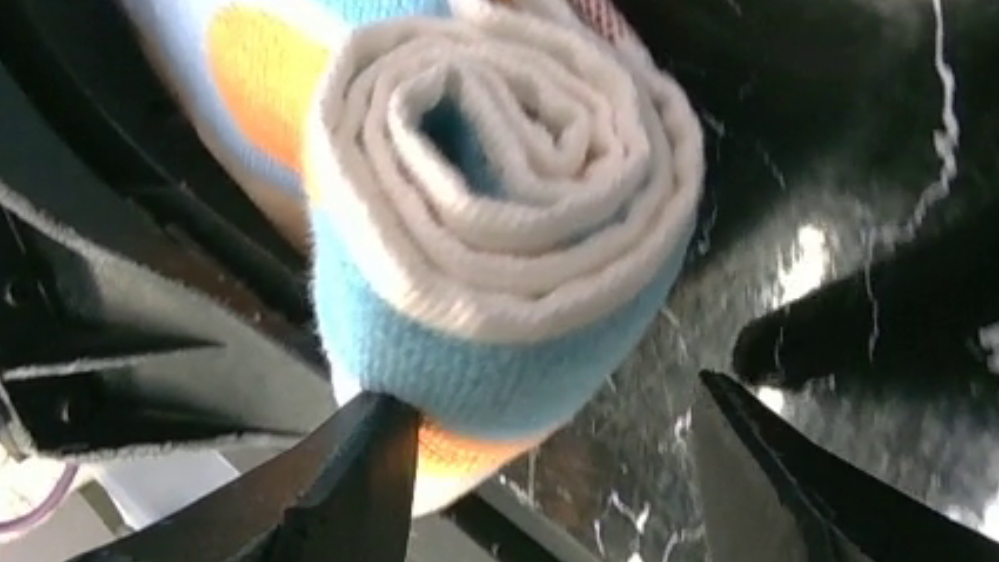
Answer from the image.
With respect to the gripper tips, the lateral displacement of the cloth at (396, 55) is 0.8 inches left.
